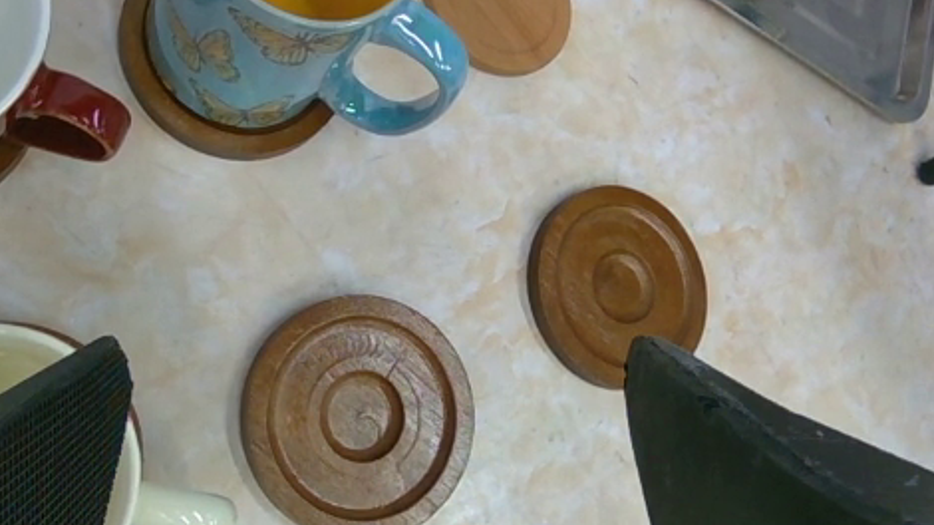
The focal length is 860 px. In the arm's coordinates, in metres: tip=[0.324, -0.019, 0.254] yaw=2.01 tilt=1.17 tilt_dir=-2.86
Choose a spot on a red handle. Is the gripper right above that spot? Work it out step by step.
Red handle: at (72, 120)
Spot straight below the gripper: (182, 433)
Error right in the picture ≈ -0.056 m
Error up in the picture ≈ 0.098 m
Picture right, in the arm's axes = (cos(yaw), sin(yaw)) = (cos(2.01), sin(2.01)) = (-0.425, 0.905)
Picture up, in the arm's axes = (-sin(yaw), cos(yaw)) = (-0.905, -0.425)
Move = error right · picture right + error up · picture up = -0.056 · (-0.425, 0.905) + 0.098 · (-0.905, -0.425) = (-0.065, -0.092) m
New position = tip + move = (0.324, -0.019) + (-0.065, -0.092) = (0.259, -0.111) m
Distance to move = √((-0.065)² + (-0.092)²) = 0.113 m
Lined up (within 0.02 m)? 0.113 ≥ 0.02, so no
